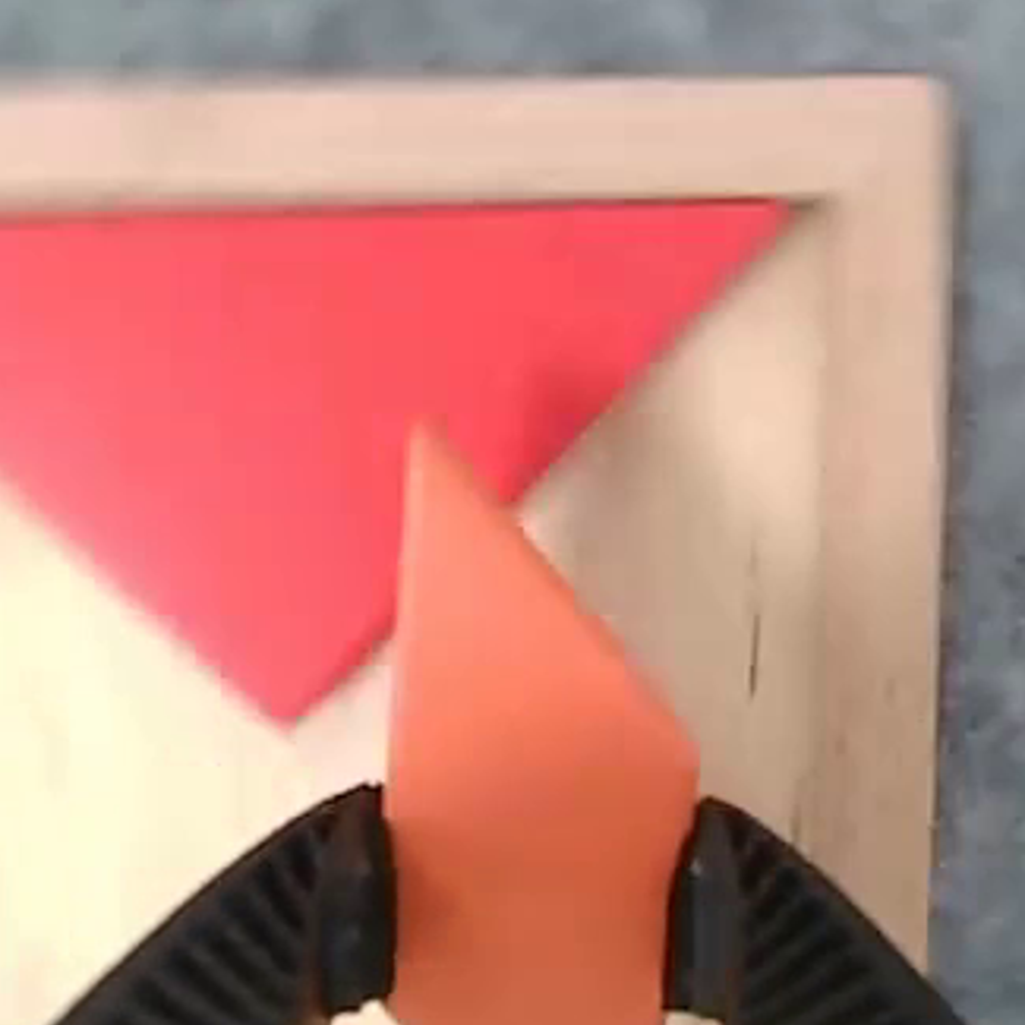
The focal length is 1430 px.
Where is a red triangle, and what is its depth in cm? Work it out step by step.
Pixel: (200, 386)
Edge pixels: (250, 213), (259, 705)
Size in the image = sqrt((259 - 250)**2 + (705 - 213)**2) = 492 px
True size ~ 4.5 cm
Distance from the camera = focal length * true size / size in the image = 1430 * 4.5 / 492 = 13.1 cm
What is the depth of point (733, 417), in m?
0.141
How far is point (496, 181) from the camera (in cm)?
13.1
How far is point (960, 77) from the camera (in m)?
0.138
